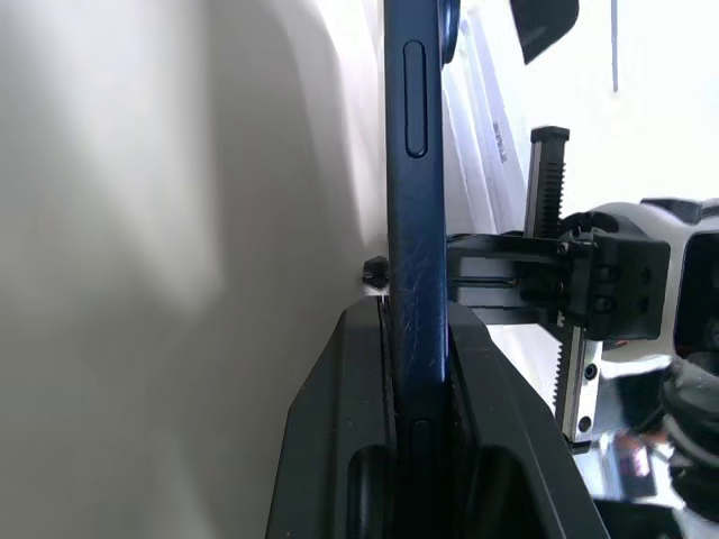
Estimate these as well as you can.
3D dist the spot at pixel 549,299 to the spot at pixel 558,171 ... 50 mm
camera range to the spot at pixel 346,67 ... 173 mm
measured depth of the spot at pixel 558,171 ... 168 mm
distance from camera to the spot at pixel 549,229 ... 169 mm
